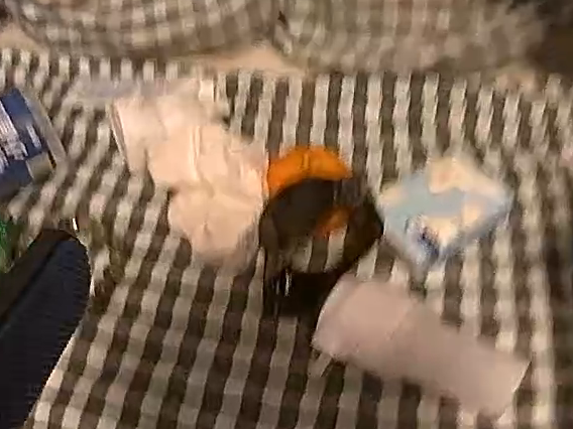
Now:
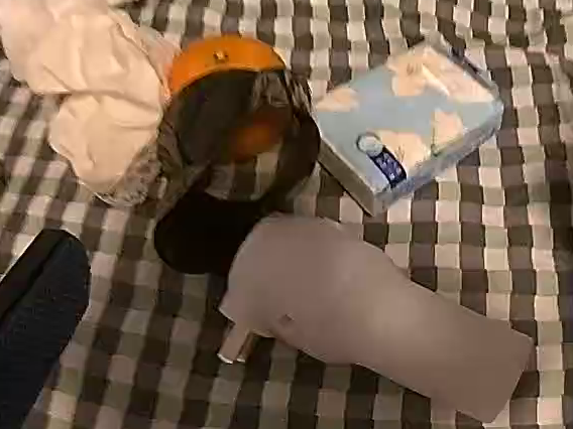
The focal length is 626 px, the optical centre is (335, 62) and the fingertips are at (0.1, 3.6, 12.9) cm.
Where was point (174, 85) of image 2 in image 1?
[271, 185]
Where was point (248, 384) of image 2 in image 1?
[328, 396]
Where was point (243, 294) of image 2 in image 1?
[327, 334]
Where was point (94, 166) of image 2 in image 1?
[210, 243]
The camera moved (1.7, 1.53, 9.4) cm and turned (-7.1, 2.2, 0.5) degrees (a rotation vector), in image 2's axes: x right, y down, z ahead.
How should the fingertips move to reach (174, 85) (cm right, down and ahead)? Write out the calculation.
In image 1: (271, 185)
Lens distortion: small
Without the rotation = (271, 185) rotated by (7.1, -2.2, -0.5) degrees = (249, 107)
Disparity in x = 249 − 174 = 75 px
Pixels from centre = 249 − 335 = -86 px
Depth = (focal length × move right − pixels from centre × move ahead) ÷ disparity = (626 × 1.7 − (-86) × 9.4) ÷ 75 = (1064.2 − (-808.4)) ÷ 75 = 1872.6 ÷ 75 = 25.0 cm
Right of the camera ≈ -6.6 cm
Down from the camera ≈ 0.9 cm
Offset = (right, down, depth) − fingertips = (-6.6, 0.9, 25.0) − (0.1, 3.6, 12.9) = (-6.7, -2.7, 12.1) cm
If I closed now, would that point be between the fingertips? no
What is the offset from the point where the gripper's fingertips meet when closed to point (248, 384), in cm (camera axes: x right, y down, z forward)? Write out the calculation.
In image 1: (328, 396)
Lens distortion: too large to triangulate
Estimated depth ≈ 19.2 cm
Right of the camera ≈ -3.0 cm
Down from the camera ≈ 11.0 cm
Offset = (right, down, depth) − fingertips = (-3.0, 11.0, 19.2) − (0.1, 3.6, 12.9) = (-3.1, 7.4, 6.3) cm
If I closed now, would that point be between the fingertips? no
